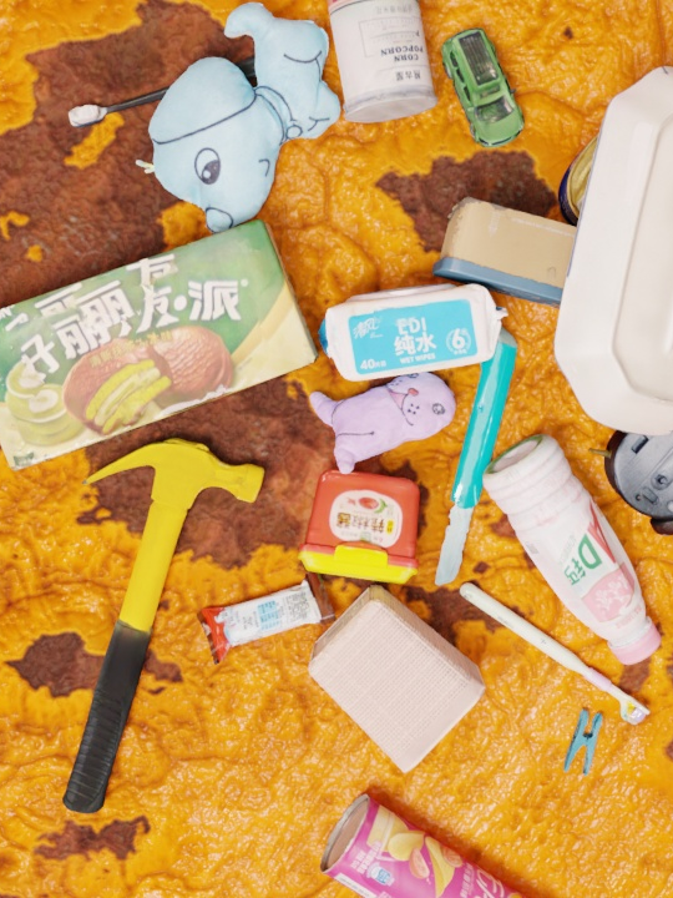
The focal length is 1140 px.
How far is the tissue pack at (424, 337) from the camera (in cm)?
86.5
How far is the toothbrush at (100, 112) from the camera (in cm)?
86.3
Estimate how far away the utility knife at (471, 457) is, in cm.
91.9
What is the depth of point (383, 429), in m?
0.869
